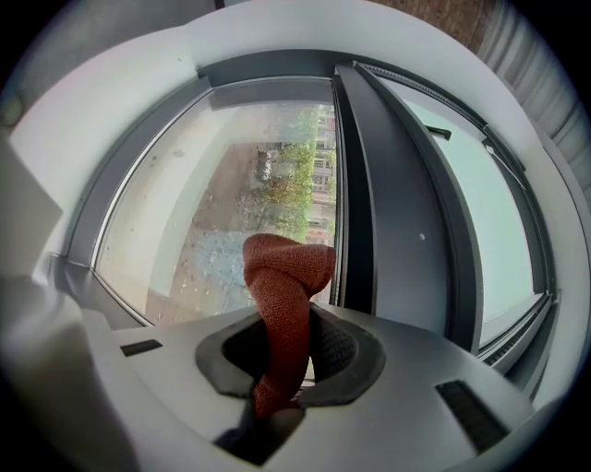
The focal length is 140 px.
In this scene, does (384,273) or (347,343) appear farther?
(384,273)

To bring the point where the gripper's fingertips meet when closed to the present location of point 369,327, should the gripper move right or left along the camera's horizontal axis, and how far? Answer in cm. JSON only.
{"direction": "right", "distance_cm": 4.5}

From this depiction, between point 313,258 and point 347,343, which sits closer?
point 347,343

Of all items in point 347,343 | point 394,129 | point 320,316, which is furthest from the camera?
point 394,129

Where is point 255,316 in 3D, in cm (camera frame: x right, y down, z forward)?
(-2.3, 4.9, 7.2)

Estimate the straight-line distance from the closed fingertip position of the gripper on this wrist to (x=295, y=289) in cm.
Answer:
3.4

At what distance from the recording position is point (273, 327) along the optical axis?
0.07 m

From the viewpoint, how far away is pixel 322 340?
72 millimetres

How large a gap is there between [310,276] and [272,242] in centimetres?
3.4

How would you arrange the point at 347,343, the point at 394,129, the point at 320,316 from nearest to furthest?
1. the point at 347,343
2. the point at 320,316
3. the point at 394,129

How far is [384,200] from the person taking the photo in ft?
0.32

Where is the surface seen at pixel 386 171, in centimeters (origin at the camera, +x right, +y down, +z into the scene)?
(8.3, -5.5, 10.8)

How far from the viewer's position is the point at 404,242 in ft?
0.28

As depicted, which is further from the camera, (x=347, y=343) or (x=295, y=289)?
(x=295, y=289)

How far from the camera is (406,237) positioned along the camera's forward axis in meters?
0.09

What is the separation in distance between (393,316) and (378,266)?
0.03 meters

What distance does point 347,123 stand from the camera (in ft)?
0.68

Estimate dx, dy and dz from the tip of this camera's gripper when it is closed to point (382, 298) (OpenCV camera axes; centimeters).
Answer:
(6.1, -1.2, -3.3)

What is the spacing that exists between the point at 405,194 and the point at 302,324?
0.13 meters

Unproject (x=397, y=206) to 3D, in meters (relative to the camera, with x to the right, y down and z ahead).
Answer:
(0.081, -0.020, 0.094)

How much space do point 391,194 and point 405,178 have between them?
30 millimetres

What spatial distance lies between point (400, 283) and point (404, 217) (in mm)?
50

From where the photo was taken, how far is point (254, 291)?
7.9cm

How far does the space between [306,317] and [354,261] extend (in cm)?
6.8

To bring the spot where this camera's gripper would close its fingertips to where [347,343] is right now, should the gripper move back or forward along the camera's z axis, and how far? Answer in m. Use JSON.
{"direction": "back", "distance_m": 0.052}

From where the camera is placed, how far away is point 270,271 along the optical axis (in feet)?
0.27

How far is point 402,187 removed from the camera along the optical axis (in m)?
0.10
